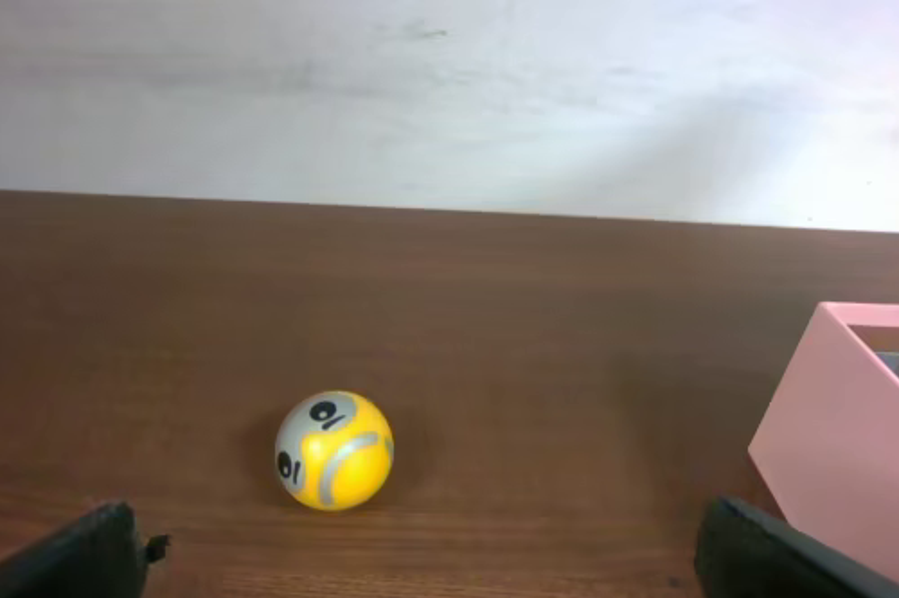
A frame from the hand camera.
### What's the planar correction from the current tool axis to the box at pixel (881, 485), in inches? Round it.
Right 7 inches, then down 4 inches.

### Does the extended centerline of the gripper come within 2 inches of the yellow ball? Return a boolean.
False

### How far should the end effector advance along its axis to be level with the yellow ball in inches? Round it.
6 inches.

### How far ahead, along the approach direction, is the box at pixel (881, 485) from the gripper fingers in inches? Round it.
4 inches.

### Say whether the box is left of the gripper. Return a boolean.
False

